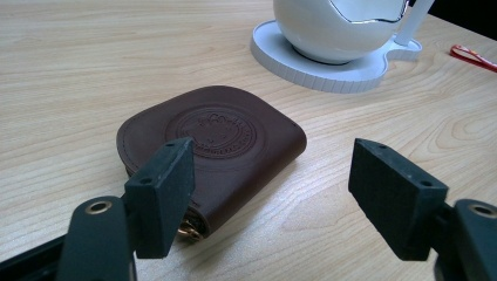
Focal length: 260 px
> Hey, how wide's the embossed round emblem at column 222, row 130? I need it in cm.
4.9 centimeters.
